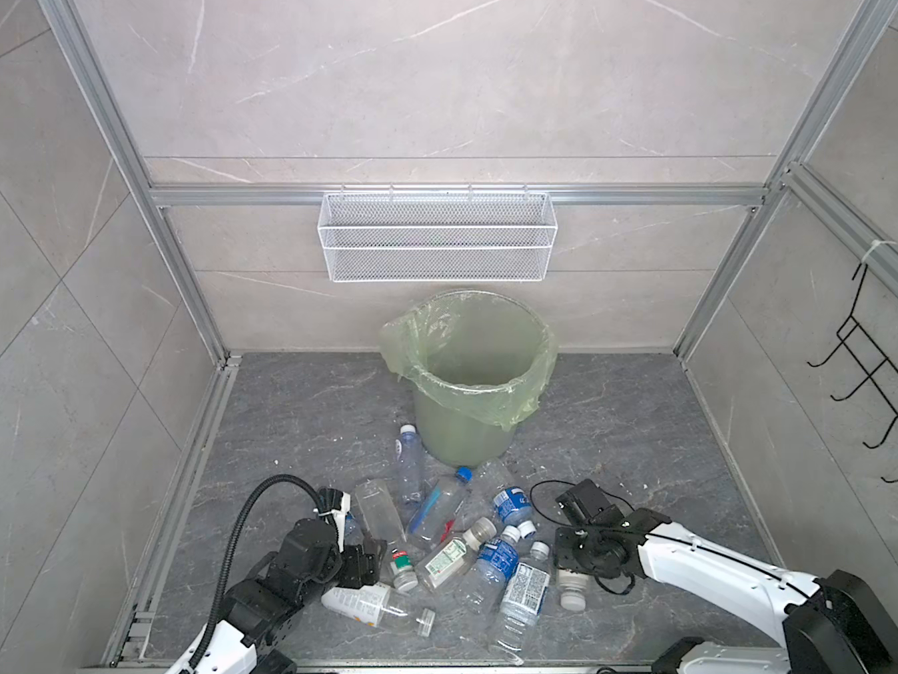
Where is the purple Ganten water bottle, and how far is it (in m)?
(410, 453), 1.028 m
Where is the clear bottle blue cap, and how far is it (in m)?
(442, 499), 0.957 m
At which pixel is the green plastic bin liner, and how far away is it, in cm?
(475, 349), 101.5 cm
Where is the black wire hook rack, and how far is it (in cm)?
(874, 367), 73.9 cm
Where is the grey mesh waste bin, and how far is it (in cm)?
(459, 437), 97.1 cm
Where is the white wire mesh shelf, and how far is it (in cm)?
(433, 243), 95.3 cm
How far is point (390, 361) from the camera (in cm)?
92.1
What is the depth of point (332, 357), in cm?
122.6
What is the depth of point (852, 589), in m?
0.45
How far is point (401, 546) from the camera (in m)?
0.89
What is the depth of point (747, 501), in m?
1.03
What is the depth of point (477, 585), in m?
0.86
